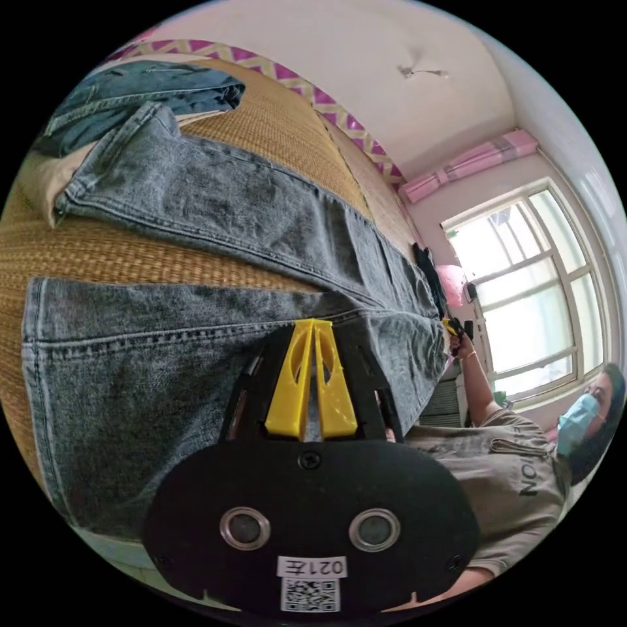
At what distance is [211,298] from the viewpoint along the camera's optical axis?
11.8 cm

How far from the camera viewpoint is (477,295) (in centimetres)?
128.0

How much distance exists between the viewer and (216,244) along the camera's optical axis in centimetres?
13.1

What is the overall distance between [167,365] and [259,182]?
0.22 metres

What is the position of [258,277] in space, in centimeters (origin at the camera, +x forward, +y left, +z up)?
(15.7, 5.0, 3.5)

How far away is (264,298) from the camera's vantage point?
0.15 meters

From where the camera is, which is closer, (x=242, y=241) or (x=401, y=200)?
(x=242, y=241)

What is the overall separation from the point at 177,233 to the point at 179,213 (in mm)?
21

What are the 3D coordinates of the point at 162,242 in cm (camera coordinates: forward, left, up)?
(10.3, 11.5, 5.6)

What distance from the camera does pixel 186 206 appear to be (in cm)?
11.7

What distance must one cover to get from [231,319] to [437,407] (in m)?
2.03

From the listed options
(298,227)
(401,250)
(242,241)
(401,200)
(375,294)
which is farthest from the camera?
(401,200)

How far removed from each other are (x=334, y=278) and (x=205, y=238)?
0.16 metres

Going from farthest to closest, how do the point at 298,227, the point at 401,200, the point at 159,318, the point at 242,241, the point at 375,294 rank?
the point at 401,200
the point at 375,294
the point at 298,227
the point at 242,241
the point at 159,318

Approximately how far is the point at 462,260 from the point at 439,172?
95.5cm

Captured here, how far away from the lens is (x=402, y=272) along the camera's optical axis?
542mm

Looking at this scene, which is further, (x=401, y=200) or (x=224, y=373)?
(x=401, y=200)

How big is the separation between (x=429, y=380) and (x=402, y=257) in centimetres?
40.9

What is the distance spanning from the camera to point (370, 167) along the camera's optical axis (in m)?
1.04

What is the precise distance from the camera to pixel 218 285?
12.8cm

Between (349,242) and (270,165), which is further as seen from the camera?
(349,242)

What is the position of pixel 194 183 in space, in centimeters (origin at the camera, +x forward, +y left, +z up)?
(12.5, 11.6, 12.9)

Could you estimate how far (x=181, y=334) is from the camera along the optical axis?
3.87 inches
